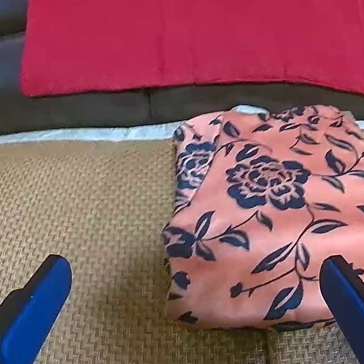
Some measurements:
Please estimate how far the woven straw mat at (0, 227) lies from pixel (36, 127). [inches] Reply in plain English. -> They're about 8.6 in apart.
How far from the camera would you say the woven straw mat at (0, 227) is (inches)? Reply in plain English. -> That's 13.4 in.
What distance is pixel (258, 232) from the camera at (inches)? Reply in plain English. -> Roughly 8.9 in.
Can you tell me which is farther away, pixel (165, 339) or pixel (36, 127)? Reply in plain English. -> Pixel (36, 127) lies farther out.
